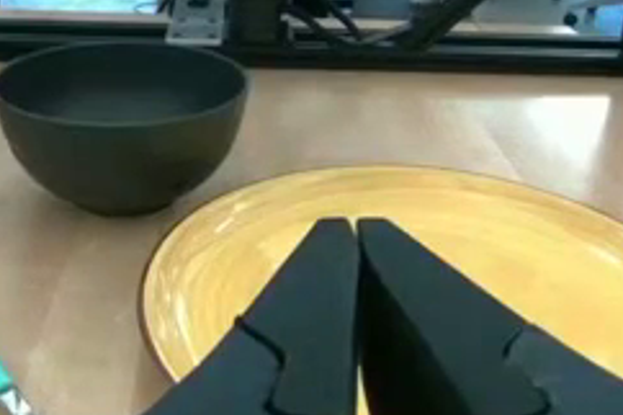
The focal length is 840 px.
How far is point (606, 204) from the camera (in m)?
0.53
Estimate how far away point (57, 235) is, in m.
0.47
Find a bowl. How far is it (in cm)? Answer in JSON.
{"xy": [96, 94], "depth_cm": 55.9}
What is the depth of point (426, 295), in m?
0.08
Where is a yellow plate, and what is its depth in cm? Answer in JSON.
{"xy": [565, 264], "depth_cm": 43.8}
